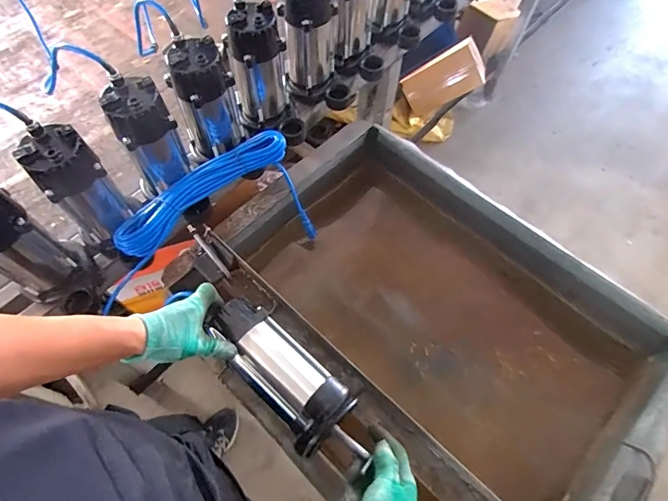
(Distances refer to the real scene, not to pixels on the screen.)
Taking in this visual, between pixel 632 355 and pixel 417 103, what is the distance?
132.0cm

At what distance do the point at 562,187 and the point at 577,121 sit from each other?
40.7 cm

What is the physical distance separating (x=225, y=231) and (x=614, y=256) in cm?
152.8

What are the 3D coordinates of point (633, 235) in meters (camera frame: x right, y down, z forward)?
(1.154, -0.056, 1.637)

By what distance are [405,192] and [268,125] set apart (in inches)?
14.21

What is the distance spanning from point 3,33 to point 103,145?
514 millimetres

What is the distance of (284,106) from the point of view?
86.2 cm

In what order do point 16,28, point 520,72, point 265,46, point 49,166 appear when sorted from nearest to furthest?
point 49,166 → point 265,46 → point 16,28 → point 520,72

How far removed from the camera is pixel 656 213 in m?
1.664

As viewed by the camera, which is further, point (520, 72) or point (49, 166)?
point (520, 72)

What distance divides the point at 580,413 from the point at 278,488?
34.04 inches

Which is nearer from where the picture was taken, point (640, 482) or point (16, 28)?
point (640, 482)

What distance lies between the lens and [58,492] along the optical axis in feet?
0.812

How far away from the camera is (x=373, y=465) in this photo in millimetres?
473

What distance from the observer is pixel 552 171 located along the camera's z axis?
5.770ft

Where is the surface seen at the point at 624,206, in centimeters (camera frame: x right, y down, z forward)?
(115.2, -17.2, 168.4)

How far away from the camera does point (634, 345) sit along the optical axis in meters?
0.794

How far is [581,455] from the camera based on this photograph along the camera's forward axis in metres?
0.692

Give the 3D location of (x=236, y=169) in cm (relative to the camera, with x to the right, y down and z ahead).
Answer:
(-18.2, -14.8, 74.7)

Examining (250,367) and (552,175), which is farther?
(552,175)

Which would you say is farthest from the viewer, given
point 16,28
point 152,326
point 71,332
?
point 16,28

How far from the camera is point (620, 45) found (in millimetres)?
2028

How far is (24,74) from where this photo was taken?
944mm
